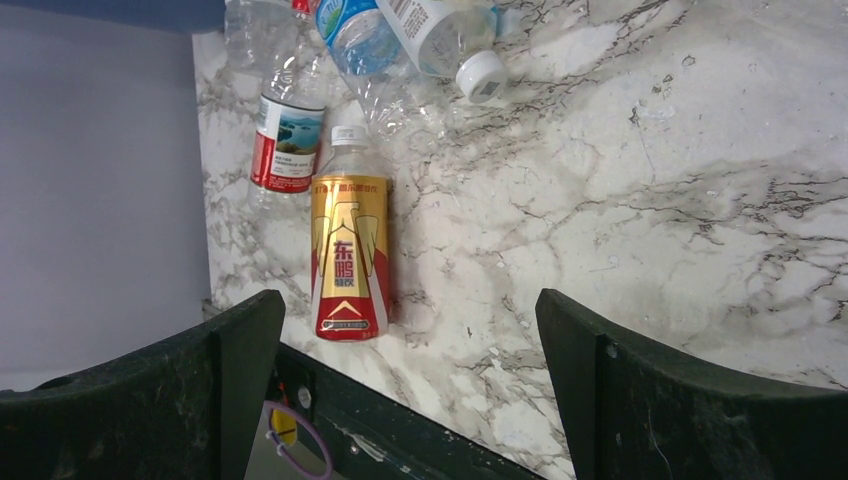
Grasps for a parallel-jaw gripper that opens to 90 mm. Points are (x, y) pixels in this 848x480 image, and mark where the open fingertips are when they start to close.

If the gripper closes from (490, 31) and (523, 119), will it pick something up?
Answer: Yes

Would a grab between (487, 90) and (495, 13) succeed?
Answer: No

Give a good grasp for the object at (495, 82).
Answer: [[494, 119], [500, 43]]

